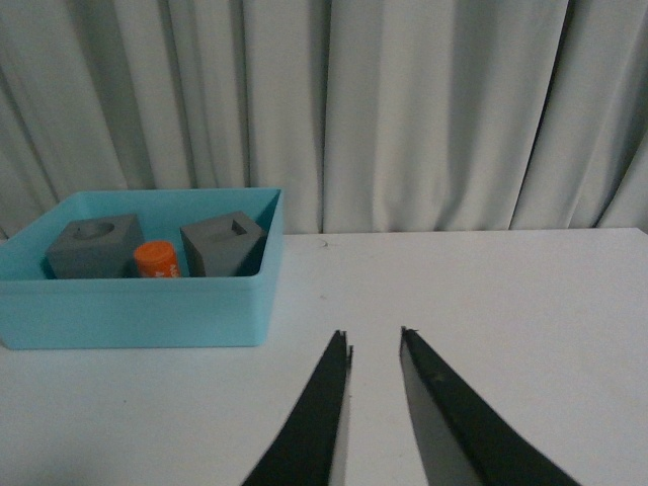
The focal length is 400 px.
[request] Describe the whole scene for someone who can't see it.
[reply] A blue open-topped bin sits on the left of a white table, holding two grey blocks with holes in them and a small orange cylinder. Pale grey curtains hang behind the table, and the rest of the tabletop is clear. Two dark gripper fingers reach in from the bottom of the view.
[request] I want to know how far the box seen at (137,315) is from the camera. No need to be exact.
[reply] I'd estimate 432 mm.
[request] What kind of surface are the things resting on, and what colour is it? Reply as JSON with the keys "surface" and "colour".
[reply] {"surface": "flat tabletop", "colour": "white"}
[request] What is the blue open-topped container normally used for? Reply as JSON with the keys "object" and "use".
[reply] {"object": "blue open-topped bin", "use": "holding and storing small items"}
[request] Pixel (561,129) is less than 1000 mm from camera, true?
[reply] yes
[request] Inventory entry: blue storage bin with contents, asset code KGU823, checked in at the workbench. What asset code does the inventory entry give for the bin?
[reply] The asset code given for the bin is KGU823.
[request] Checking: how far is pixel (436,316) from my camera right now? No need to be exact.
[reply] It's about 511 mm away.
